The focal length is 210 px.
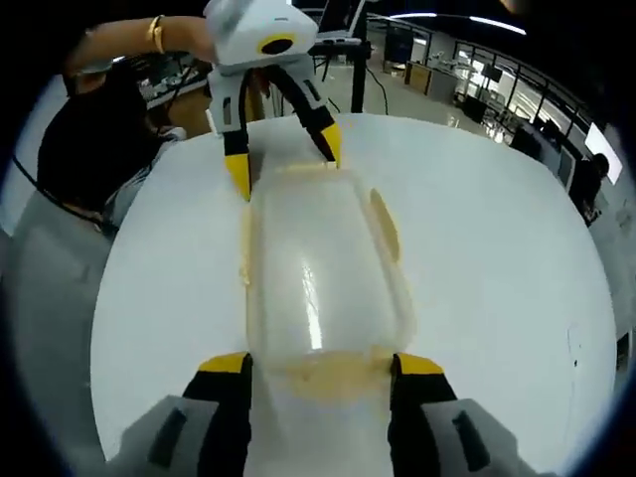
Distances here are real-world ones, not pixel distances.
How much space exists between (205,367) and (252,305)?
2.46 inches

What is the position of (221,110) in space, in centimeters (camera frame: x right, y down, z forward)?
(-8.7, -12.8, 13.9)

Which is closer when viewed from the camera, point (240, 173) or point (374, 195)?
point (240, 173)

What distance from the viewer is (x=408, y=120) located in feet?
1.071

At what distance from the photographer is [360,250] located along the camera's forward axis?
163 millimetres

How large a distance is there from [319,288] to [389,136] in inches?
10.56

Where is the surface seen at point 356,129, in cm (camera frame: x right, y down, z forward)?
(5.9, -19.6, 28.4)

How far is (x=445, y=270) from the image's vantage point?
15.5 centimetres

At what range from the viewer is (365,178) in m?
0.214

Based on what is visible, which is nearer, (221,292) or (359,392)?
(359,392)

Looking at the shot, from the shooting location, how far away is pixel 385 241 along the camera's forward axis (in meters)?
0.168

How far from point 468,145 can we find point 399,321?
39.6 cm

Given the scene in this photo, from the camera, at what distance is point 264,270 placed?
0.492ft

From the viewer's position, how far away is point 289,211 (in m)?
0.180

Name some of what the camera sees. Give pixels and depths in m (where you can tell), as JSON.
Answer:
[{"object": "seated person", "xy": [79, 139]}, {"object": "side latch", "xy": [386, 224], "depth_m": 0.179}, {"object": "table", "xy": [497, 248], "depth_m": 0.167}, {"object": "container", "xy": [323, 268], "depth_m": 0.154}]

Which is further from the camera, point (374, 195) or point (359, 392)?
point (374, 195)

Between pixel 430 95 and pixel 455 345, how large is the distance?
14.415 ft

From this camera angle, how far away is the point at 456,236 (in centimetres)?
17.5
